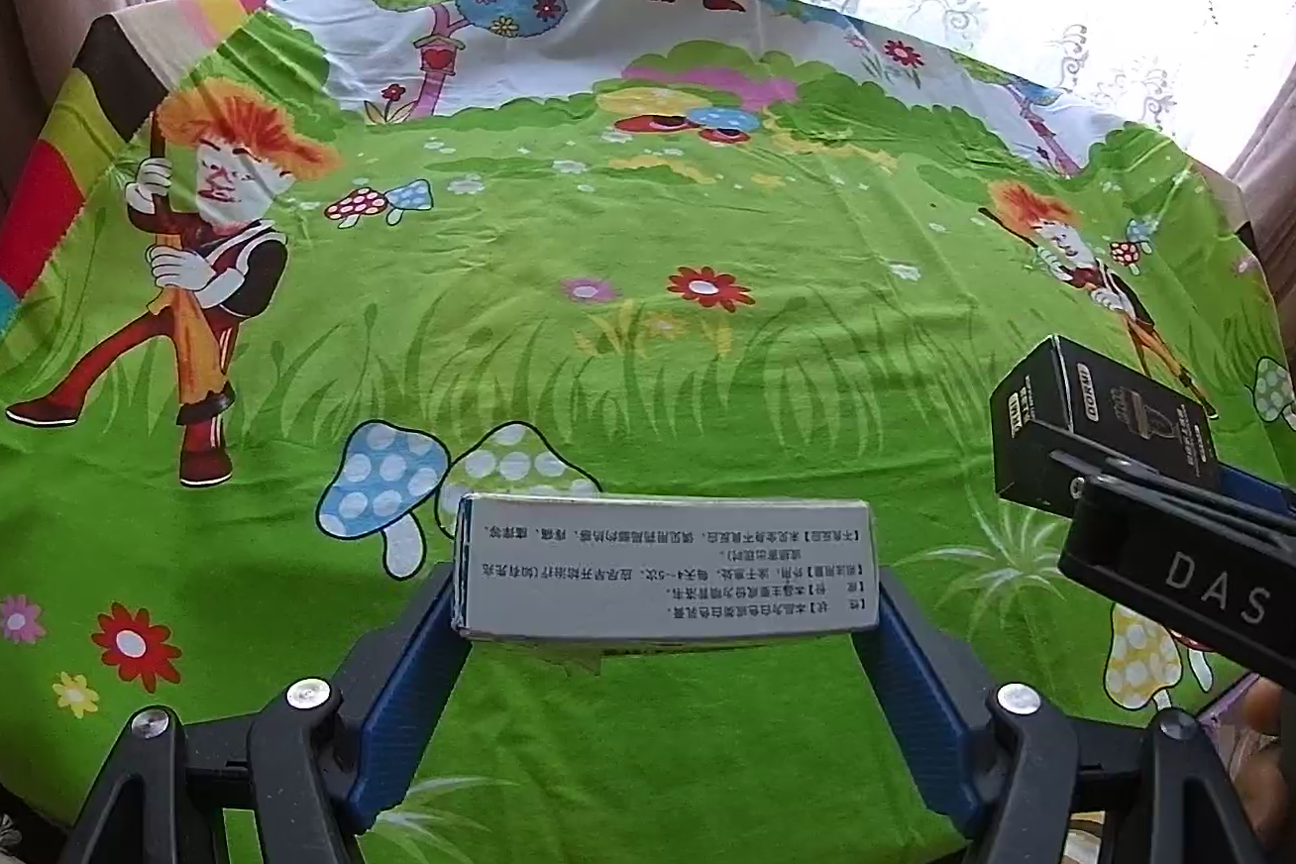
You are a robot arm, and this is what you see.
Teleop here, how wide is the white box at (666, 566) so I can set the jaws? (in cm)
Not visible? Then just say "unknown".
Answer:
Around 2.4 centimeters.
Locate a bright green cartoon tablecloth with one point. Not visible? Then just say "unknown".
Answer:
(771, 368)
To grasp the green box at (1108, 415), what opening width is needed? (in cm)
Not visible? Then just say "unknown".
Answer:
unknown
